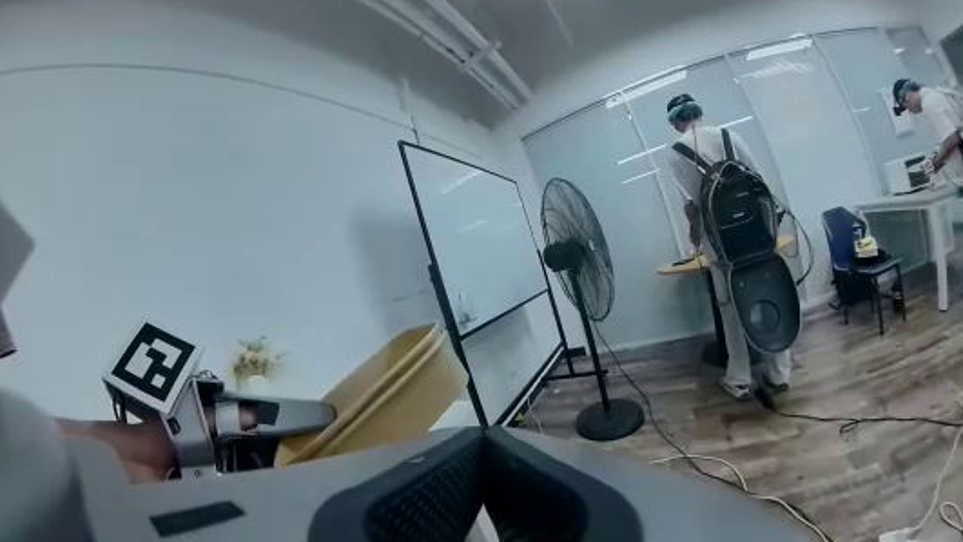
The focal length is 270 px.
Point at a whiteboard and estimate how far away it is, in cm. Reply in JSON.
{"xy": [479, 238], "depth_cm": 145.4}
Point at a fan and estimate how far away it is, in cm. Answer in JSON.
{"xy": [575, 252], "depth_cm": 142.6}
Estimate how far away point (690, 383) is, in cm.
155.1
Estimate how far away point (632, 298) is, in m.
2.48
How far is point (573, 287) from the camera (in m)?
1.50
